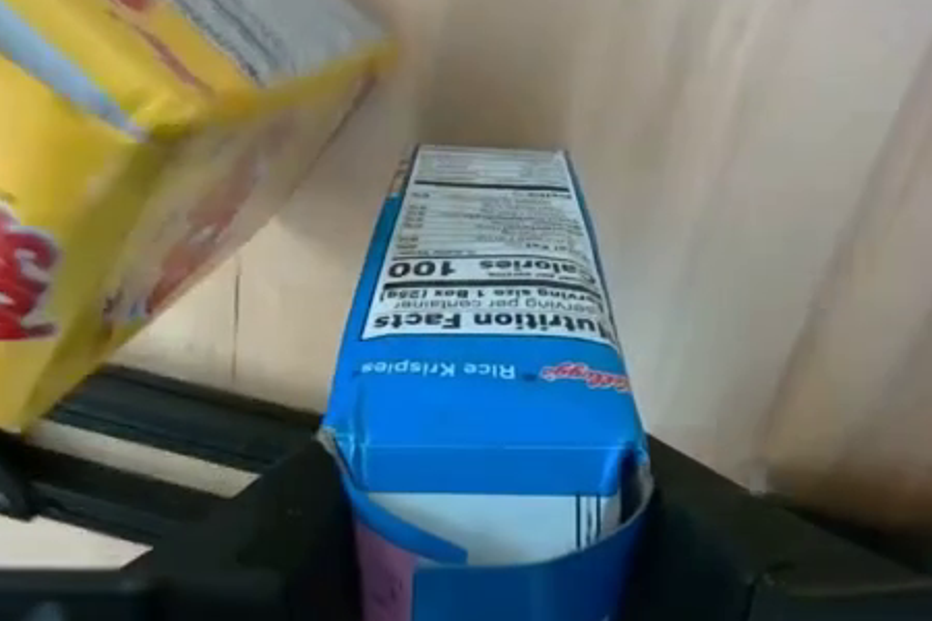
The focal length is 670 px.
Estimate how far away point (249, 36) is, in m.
0.114
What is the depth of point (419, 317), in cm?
9.4
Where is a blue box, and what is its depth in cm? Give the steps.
Position in the image: (485, 361)
Edges: (324, 417), (638, 417)
Apparent size = 638 - 324 = 314 px
Actual size ~ 3.7 cm
Depth = focal length * actual size / apparent size = 670 * 3.7 / 314 = 7.9 cm
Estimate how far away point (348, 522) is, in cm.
7.7
